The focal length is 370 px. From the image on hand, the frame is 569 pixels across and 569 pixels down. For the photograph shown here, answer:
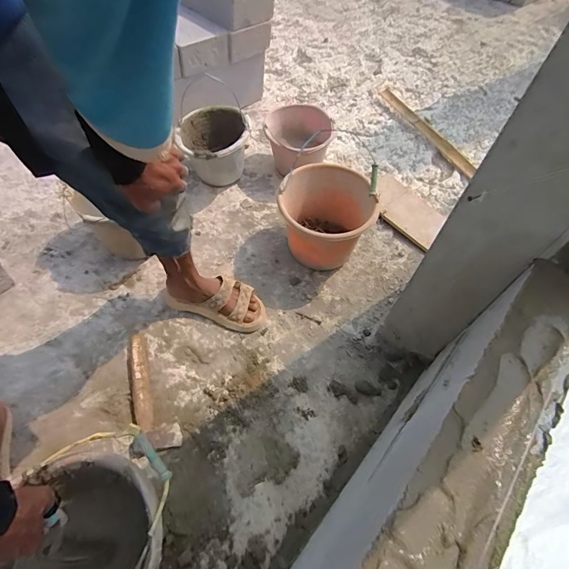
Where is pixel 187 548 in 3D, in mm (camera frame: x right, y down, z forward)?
(-171, 464, 656)

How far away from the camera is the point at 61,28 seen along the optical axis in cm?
28.2

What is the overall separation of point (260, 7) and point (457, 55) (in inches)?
49.56

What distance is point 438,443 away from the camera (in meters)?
0.391

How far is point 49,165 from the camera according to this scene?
0.497m

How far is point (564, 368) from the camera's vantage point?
0.464 meters

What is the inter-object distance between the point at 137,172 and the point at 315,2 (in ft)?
7.439

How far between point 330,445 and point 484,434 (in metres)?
0.444

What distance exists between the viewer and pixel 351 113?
1533 millimetres

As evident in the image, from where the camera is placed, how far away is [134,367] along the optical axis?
2.694 ft

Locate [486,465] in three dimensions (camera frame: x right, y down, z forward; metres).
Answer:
(0.206, 0.184, 0.381)

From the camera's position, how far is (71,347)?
34.16 inches

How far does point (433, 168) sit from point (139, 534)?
1378 millimetres

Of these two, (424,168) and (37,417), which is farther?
(424,168)

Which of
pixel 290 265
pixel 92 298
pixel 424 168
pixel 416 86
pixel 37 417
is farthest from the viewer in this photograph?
pixel 416 86

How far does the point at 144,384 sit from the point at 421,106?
62.22 inches

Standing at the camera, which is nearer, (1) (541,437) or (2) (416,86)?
(1) (541,437)

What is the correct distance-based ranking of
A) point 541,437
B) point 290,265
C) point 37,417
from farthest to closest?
point 290,265
point 37,417
point 541,437

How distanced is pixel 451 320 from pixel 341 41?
182.2 cm

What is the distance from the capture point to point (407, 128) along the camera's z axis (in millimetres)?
1497

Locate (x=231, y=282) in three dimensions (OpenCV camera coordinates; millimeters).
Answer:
(-137, -6, 949)

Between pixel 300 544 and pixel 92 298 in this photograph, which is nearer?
pixel 300 544

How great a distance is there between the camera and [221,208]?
1.159m
